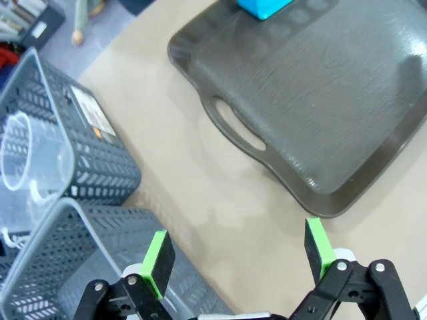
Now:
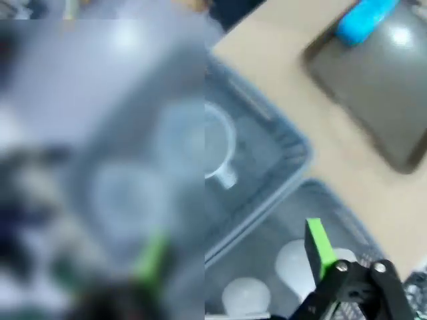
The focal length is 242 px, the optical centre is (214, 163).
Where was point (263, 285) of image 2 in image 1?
out of view
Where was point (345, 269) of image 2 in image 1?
on the gripper
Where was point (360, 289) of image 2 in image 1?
on the gripper
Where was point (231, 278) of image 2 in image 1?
hidden
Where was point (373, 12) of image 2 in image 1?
out of view
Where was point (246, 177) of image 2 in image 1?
hidden
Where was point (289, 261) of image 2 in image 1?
hidden
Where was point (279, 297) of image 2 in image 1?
out of view
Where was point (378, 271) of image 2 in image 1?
on the gripper
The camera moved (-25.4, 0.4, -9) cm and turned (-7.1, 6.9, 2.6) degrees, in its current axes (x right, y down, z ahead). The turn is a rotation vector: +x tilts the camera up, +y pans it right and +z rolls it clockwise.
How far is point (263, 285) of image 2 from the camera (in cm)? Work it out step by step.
Match in image 1: out of view, so can't triangulate
Depth ≈ 37.6 cm
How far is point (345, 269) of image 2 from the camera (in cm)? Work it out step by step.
Match in image 1: it moves with the camera, so can't triangulate
Depth ≈ 8.8 cm
